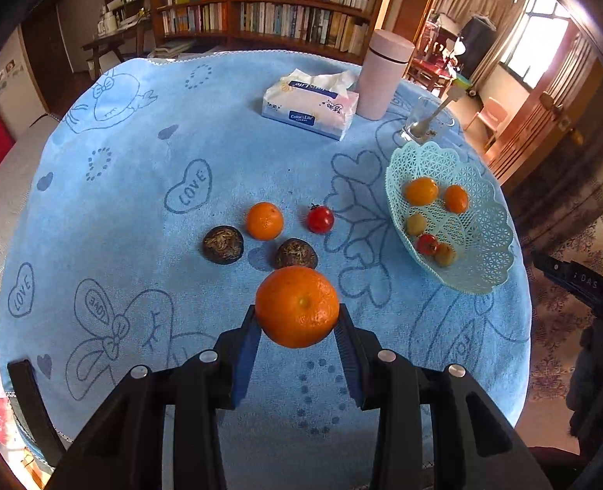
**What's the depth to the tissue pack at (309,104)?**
Around 28.9 centimeters

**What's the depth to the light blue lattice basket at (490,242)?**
Around 26.4 centimeters

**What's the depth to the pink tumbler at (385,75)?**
Around 27.7 centimeters

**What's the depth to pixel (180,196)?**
Around 25.8 centimeters

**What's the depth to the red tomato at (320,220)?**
Around 24.8 centimeters

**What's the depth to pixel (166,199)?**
Around 25.3 centimeters

